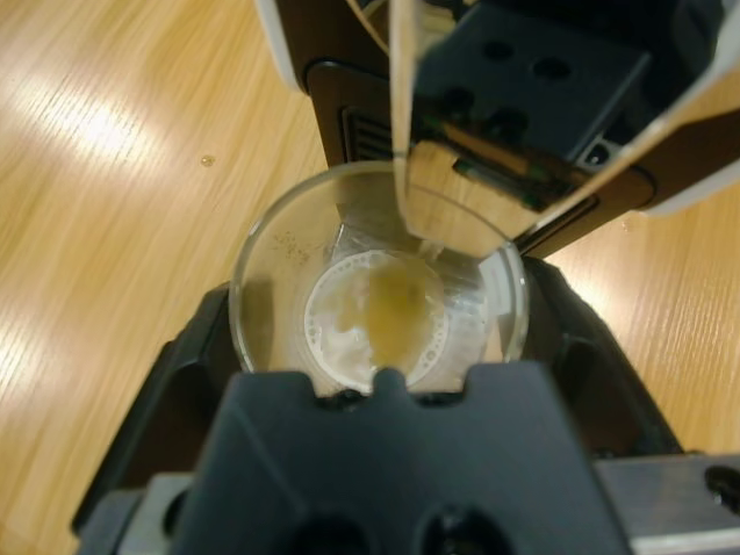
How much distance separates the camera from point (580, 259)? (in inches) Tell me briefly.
I'd estimate 7.8in.
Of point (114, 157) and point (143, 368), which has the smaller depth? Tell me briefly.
I'd say point (143, 368).
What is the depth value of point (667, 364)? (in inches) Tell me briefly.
I'd say 7.3in.
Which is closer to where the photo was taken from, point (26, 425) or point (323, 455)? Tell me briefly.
It looks like point (323, 455) is nearer.
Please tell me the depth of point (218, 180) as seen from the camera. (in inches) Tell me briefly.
It's roughly 8.1in from the lens.
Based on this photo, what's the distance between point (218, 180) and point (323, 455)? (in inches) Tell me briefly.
Around 7.8in.
